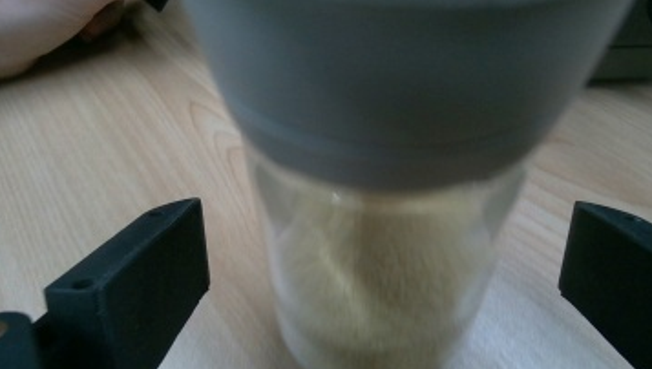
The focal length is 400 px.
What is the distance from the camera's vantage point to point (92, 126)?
247mm

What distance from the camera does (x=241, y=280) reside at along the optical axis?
0.553 ft

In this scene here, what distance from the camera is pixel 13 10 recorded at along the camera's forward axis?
27.0cm

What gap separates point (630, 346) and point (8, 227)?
246 mm

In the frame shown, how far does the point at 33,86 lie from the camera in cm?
27.7

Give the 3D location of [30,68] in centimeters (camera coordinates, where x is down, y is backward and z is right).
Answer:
(-8.3, -29.3, -21.0)

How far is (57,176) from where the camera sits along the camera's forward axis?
8.66 inches

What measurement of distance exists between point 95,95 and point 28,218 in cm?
10.0

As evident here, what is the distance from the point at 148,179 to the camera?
0.707ft

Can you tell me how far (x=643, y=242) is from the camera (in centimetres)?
7.0

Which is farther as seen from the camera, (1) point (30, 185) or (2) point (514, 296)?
(1) point (30, 185)

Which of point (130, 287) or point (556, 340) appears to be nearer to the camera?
point (130, 287)

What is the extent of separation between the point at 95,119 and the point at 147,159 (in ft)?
0.185

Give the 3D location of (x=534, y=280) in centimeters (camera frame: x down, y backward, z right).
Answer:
(3.9, -15.5, 8.4)

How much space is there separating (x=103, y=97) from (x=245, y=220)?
0.150 metres

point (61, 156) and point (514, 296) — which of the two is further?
point (61, 156)

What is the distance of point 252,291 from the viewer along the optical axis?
165 mm
